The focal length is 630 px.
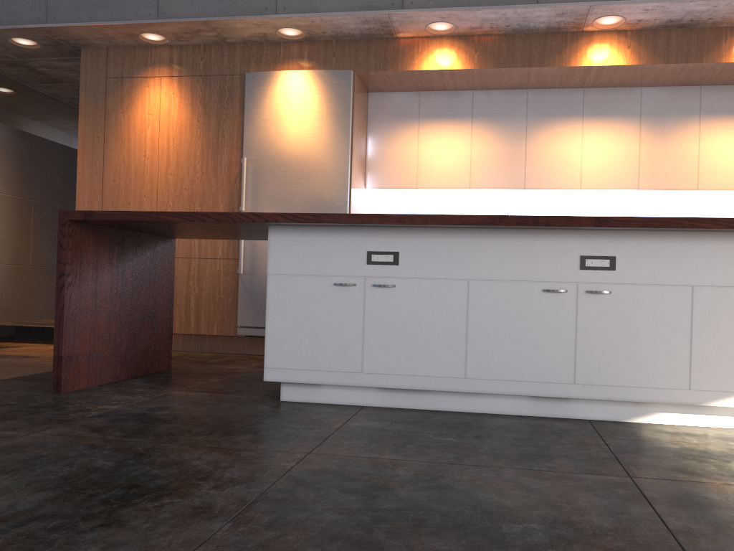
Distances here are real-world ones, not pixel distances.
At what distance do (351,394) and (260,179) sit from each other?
280cm

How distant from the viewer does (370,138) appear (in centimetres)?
591

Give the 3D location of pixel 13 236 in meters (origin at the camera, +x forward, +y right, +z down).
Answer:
(6.52, -3.91, -0.54)

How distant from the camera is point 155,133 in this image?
5658 millimetres

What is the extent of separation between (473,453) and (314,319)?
121 cm

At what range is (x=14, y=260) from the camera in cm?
654

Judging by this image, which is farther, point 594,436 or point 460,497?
point 594,436

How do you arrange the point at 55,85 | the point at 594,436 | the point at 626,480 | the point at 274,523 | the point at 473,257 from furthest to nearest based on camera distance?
the point at 55,85 → the point at 473,257 → the point at 594,436 → the point at 626,480 → the point at 274,523

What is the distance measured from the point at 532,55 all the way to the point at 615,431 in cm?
344

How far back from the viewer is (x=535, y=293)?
3054 mm

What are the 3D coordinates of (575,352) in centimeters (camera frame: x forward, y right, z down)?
(302, 87, 30)

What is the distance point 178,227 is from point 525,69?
3.16m

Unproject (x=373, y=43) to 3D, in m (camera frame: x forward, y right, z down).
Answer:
(5.35, -0.17, -2.07)

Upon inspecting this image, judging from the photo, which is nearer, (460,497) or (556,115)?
(460,497)

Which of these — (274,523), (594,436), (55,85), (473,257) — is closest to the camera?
(274,523)

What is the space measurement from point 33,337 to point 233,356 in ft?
6.78

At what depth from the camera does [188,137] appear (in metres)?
5.61

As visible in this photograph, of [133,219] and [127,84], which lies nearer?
[133,219]

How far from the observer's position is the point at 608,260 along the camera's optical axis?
300 cm

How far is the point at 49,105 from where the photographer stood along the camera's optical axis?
725cm

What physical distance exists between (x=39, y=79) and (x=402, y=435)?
20.6ft

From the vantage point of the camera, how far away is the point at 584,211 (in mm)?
5823

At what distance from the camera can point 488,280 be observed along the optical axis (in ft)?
10.1
